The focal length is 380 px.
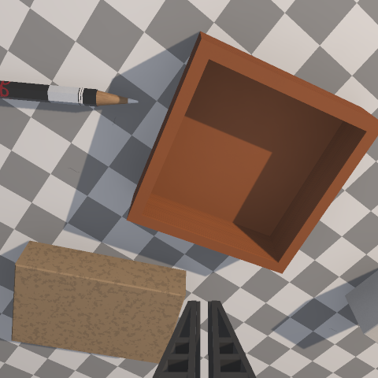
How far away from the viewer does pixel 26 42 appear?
0.662 feet

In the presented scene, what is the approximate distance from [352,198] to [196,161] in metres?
0.105

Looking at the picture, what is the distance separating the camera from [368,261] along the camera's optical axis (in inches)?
10.61

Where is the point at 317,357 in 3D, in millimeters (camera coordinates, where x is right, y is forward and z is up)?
(108, 318, -142)

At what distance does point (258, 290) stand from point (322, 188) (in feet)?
0.347

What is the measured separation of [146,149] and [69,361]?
0.670 feet

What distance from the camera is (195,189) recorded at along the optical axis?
0.785ft

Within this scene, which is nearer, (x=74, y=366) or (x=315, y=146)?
(x=315, y=146)

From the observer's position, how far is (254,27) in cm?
19.7

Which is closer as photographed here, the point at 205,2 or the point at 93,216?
the point at 205,2

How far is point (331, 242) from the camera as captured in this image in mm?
262

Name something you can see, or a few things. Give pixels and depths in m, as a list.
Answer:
- pencil (34, 92): 0.205 m
- tray (248, 156): 0.228 m
- box (95, 302): 0.254 m

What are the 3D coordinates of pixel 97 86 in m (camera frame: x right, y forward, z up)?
(-0.051, 0.212, 0.057)

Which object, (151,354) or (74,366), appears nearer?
(151,354)

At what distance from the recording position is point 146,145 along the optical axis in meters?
0.228

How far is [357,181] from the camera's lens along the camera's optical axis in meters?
0.239

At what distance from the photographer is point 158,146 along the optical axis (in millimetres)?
196

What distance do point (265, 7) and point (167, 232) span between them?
0.131 m
